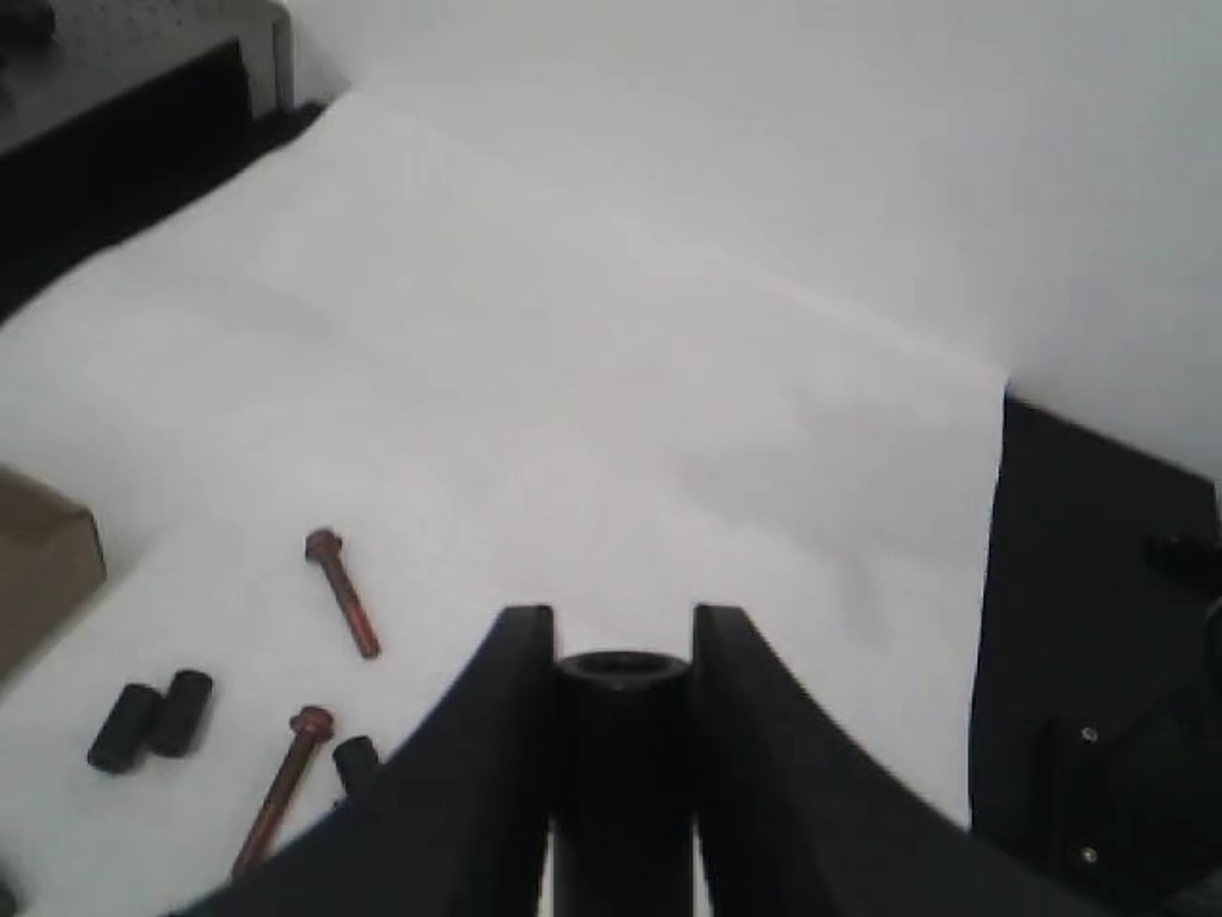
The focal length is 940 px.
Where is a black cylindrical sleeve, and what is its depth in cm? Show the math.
Position in the image: (623, 767)
Endpoints: (556, 784), (692, 784)
Size in pixels = 692 − 556 = 136 px
Real size ≈ 1.6 cm
Distance = focal length × real size / size in pixels = 940 × 1.6 / 136 = 11.1 cm
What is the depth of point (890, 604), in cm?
55.6
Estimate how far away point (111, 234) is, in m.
0.65
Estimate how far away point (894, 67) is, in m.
0.62
